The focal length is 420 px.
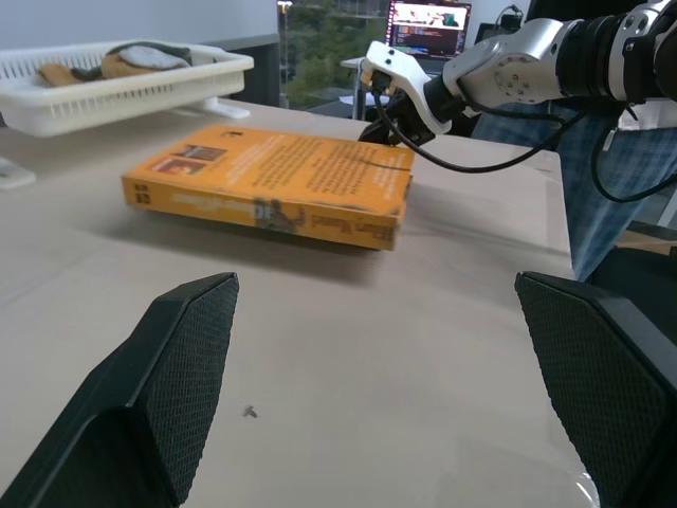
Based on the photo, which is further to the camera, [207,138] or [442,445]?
[207,138]

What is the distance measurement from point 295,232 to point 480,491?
0.715 ft

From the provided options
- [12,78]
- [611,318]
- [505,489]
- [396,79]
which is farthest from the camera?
[12,78]

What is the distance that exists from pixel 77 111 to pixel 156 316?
484 mm

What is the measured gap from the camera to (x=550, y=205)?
1.549 feet

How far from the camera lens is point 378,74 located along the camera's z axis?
40.1cm

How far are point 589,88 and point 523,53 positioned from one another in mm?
58

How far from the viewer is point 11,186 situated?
44.1cm

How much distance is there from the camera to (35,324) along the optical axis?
0.275m

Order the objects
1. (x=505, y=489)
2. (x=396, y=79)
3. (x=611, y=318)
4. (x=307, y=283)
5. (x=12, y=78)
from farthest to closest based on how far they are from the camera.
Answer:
1. (x=12, y=78)
2. (x=396, y=79)
3. (x=307, y=283)
4. (x=505, y=489)
5. (x=611, y=318)

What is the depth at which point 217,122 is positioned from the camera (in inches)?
26.63

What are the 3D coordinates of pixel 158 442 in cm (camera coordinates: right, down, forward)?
(-2.7, 2.8, 6.1)

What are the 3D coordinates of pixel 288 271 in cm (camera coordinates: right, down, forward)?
(-4.3, 1.2, 34.0)

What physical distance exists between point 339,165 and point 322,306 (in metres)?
0.152

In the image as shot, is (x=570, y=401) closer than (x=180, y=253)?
Yes

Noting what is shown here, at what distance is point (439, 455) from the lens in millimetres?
213

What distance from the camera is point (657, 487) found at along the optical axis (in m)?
0.061

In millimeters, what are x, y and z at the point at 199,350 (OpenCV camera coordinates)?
(-26, 18, 78)

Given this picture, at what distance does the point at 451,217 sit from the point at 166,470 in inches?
15.88

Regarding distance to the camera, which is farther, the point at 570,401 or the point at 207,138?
the point at 207,138

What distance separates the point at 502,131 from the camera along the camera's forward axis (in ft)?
2.604

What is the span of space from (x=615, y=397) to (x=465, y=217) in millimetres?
384

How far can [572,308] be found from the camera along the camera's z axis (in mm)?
79
